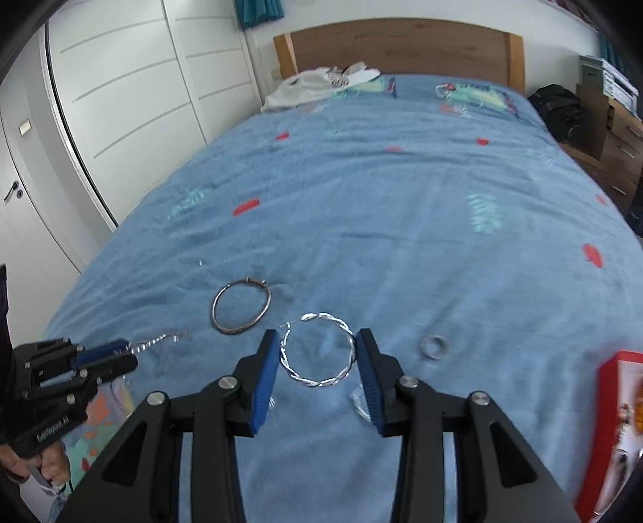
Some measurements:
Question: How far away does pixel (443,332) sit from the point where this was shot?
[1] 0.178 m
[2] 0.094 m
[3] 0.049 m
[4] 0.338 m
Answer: 1

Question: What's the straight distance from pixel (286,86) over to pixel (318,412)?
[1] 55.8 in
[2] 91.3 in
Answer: 1

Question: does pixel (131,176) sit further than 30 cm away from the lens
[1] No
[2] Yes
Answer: 2

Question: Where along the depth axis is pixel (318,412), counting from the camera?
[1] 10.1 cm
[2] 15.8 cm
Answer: 2

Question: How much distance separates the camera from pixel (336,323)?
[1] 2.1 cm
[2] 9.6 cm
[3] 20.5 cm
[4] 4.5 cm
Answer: 3

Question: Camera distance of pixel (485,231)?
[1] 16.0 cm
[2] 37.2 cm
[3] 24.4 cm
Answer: 3

